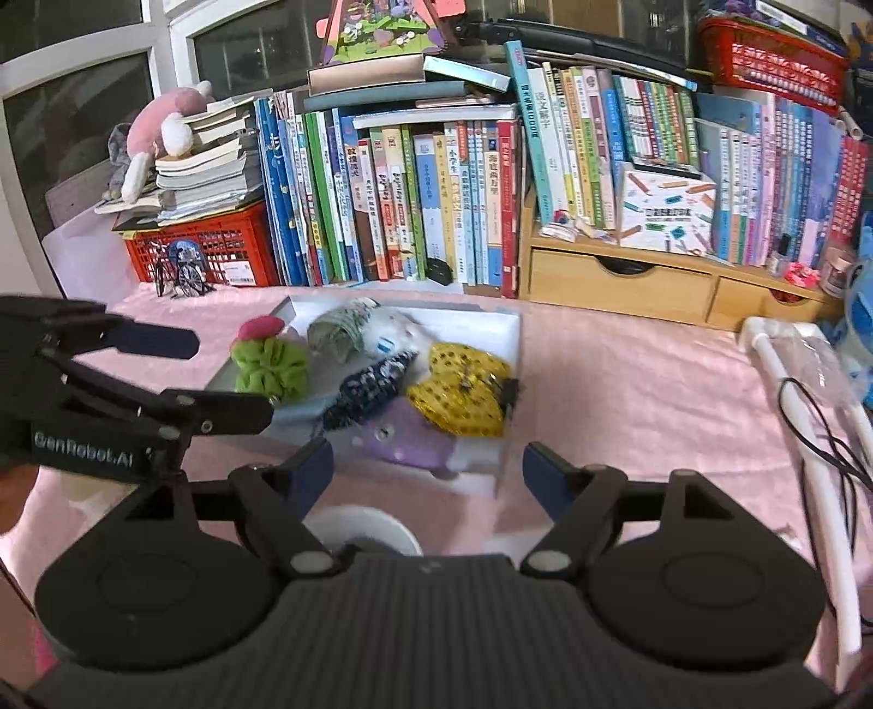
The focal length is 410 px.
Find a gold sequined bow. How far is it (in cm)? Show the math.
Position in the image: (459, 395)
Endpoints: (418, 383), (497, 395)
Size in pixels = √((497 − 418)² + (395 − 383)²) = 80 px
True size ≈ 6.8 cm
Distance from the camera = focal length × true size / size in pixels = 410 × 6.8 / 80 = 34.9 cm
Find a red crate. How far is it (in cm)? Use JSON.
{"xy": [238, 237], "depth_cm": 55.2}
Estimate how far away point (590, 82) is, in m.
0.383
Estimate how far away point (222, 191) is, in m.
0.501
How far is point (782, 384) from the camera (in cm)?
30.3
